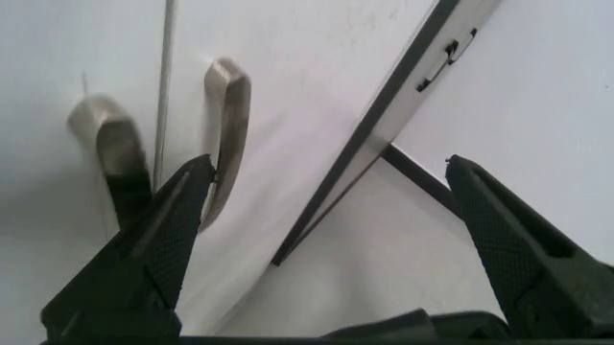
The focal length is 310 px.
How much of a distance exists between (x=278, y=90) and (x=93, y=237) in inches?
5.19

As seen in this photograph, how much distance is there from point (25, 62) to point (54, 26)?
1.1 centimetres

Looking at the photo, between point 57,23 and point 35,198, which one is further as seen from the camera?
point 35,198

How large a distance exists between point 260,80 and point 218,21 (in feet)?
0.202

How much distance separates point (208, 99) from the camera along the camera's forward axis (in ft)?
0.443

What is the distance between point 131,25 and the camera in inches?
3.52

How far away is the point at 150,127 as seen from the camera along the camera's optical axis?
11.8 cm

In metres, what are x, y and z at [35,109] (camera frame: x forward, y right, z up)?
(0.081, -0.071, 0.018)

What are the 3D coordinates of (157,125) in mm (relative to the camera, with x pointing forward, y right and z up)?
(120, -57, 20)

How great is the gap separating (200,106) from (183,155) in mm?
28

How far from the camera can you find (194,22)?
10.4 centimetres

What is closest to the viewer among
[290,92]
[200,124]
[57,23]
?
[57,23]

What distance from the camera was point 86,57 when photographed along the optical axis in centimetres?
8.4

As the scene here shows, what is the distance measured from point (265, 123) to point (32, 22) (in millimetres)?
154

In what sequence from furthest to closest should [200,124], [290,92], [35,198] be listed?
[290,92], [200,124], [35,198]

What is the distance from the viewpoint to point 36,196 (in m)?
0.096

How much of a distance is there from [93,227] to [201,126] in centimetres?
6.1

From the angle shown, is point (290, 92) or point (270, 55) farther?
point (290, 92)

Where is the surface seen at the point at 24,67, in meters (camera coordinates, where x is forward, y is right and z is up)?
(0.074, -0.067, 0.026)

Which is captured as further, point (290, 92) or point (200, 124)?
point (290, 92)

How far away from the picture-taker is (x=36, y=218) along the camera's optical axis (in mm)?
100

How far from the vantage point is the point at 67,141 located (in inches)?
3.70

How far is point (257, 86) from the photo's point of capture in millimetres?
176
